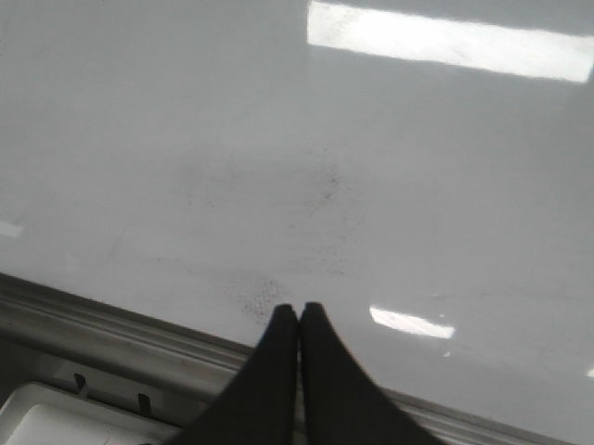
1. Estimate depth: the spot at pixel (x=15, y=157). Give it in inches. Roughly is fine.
7 in.
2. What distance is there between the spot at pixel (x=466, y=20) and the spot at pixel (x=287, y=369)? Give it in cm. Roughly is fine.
13 cm.
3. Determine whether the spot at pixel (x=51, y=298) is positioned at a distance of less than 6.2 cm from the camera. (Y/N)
N.
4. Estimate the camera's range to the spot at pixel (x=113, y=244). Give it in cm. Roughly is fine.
17 cm.
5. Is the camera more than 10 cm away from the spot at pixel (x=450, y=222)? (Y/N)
Y.
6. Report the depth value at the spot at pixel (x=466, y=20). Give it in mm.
158 mm.
